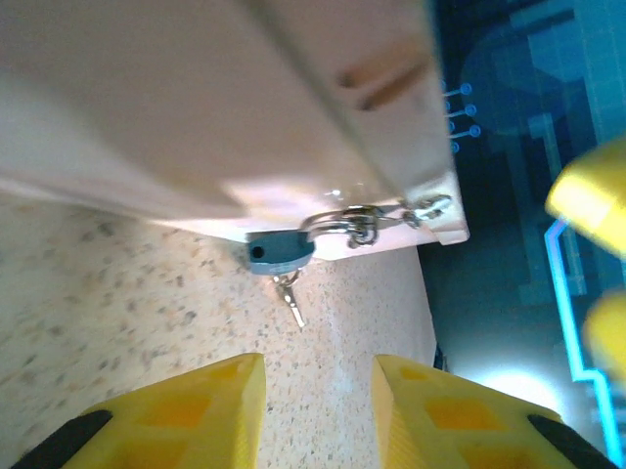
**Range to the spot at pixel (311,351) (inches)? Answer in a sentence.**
In this image, the depth of the spot at pixel (311,351) is roughly 7.7 in.

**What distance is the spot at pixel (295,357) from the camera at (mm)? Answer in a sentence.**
From the lens, the spot at pixel (295,357) is about 180 mm away.

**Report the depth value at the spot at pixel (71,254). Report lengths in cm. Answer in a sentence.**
The spot at pixel (71,254) is at a depth of 8.9 cm.

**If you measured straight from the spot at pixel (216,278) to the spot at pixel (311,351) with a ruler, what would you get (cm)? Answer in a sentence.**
Going straight from the spot at pixel (216,278) to the spot at pixel (311,351) covers 8.2 cm.

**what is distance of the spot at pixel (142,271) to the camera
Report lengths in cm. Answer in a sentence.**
The z-distance from the camera to the spot at pixel (142,271) is 10.7 cm.

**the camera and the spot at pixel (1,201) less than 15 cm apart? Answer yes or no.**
Yes

